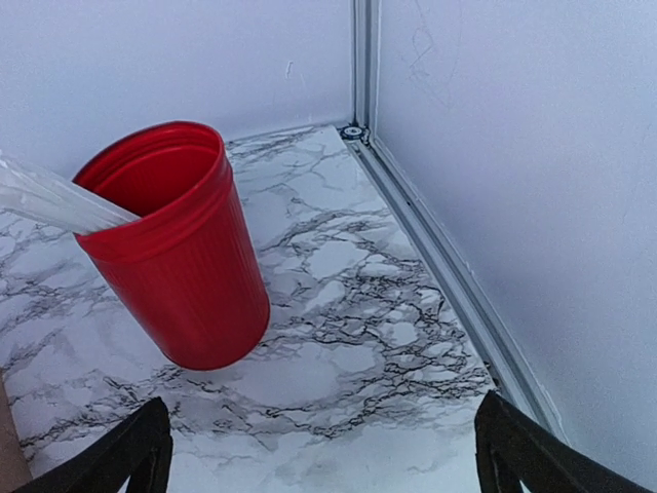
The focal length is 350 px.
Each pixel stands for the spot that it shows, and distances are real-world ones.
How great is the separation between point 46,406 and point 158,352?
0.125 metres

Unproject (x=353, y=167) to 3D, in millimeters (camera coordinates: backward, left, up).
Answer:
(-433, -42, 94)

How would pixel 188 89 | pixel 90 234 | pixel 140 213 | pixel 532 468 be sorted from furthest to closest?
pixel 188 89 → pixel 140 213 → pixel 90 234 → pixel 532 468

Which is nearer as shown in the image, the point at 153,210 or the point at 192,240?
the point at 192,240

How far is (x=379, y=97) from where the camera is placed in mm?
500

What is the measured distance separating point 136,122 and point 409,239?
420mm

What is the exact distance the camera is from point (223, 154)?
0.182 meters

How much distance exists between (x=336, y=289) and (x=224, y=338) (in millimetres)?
110

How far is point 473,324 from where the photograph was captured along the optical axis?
27.7cm

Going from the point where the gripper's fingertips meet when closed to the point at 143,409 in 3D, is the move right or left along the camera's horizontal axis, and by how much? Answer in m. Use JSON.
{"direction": "left", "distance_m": 0.050}

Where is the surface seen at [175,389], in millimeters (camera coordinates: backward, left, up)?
(-243, 112, -113)

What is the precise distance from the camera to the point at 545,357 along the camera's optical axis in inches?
9.97

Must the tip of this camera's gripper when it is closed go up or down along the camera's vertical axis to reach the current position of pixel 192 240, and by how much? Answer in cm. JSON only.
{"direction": "up", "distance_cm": 5.3}

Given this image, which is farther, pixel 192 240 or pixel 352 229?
pixel 352 229

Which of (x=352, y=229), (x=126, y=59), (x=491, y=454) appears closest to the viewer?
(x=491, y=454)

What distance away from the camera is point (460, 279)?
0.359m

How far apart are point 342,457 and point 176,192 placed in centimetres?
22.2

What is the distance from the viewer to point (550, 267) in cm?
24.1

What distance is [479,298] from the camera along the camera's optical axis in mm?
338

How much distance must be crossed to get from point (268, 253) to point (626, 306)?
304 mm

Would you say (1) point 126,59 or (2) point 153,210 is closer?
(2) point 153,210

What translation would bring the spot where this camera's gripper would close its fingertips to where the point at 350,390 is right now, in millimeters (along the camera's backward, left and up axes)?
(-147, -21, -54)

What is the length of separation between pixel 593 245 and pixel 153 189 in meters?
0.317

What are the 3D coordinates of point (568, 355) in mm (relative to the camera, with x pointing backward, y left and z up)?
(-226, -199, -90)

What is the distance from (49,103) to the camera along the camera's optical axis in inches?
15.25

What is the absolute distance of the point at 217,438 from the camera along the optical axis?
8.58 inches

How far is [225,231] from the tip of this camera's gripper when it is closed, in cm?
12.8
